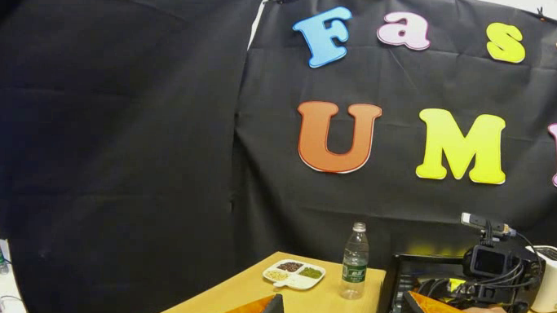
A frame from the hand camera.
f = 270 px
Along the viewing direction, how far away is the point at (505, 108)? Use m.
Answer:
It's about 0.667 meters away.
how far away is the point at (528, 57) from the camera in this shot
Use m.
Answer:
Looks like 0.618 meters.
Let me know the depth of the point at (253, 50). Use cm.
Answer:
Depth: 102.7 centimeters.
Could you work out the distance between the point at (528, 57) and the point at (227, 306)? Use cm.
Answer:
approx 139.0 centimeters
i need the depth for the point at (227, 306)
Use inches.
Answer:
Close to 18.3 inches.
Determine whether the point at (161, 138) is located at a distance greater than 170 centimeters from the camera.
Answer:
No
